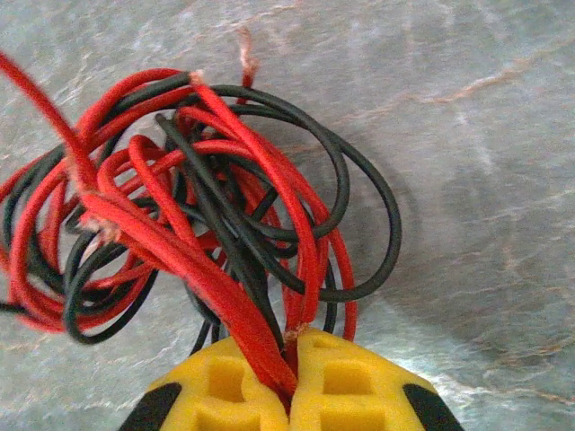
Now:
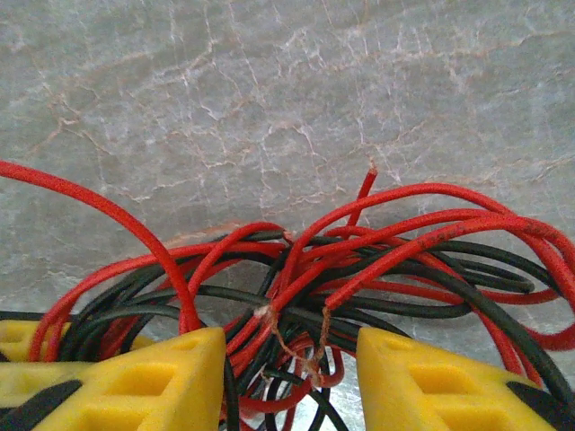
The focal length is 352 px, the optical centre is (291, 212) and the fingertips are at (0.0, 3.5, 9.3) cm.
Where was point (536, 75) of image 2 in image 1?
[350, 13]
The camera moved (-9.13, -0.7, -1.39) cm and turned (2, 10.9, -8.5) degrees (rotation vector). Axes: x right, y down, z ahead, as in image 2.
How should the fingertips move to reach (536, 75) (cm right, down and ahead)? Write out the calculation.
Match in image 1: (350, 13)
Lens distortion: small
Without the rotation = (350, 13) rotated by (-2, -10.9, 8.5) degrees = (309, 38)
Disparity in x = 309 - 536 = -227 px
Pixels from centre = 309 - 291 = 18 px
Depth = (focal length · move right - pixels from centre · move ahead) / disparity = (352 · (-9.13) - 18 · (-1.39)) / (-227) = (-3213.76 - (-25.02)) / (-227) = -3188.74 / (-227) = 14.0 cm
Right of the camera ≈ 9.9 cm
Down from the camera ≈ -5.5 cm
From the fingertips = (right, down, depth) - fingertips = (9.9, -5.5, 14.0) - (0.0, 3.5, 9.3) = (9.9, -9.0, 4.7) cm
Would the fingertips close on that exact spot? no
